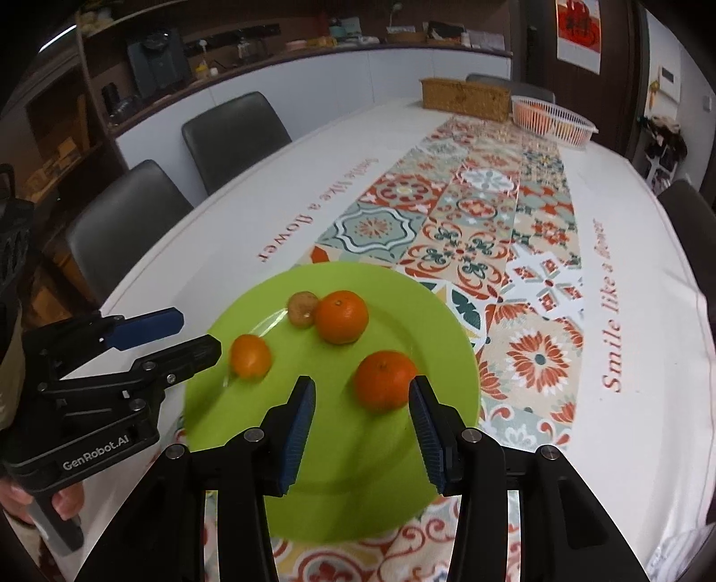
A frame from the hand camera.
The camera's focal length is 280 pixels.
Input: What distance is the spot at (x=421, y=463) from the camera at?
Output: about 14.3 cm
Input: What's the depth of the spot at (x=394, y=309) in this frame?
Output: about 21.3 cm
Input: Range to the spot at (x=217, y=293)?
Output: about 27.2 cm
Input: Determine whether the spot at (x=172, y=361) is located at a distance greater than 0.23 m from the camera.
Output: no
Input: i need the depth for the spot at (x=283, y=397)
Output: about 19.0 cm
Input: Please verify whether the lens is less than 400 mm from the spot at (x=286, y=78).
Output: no
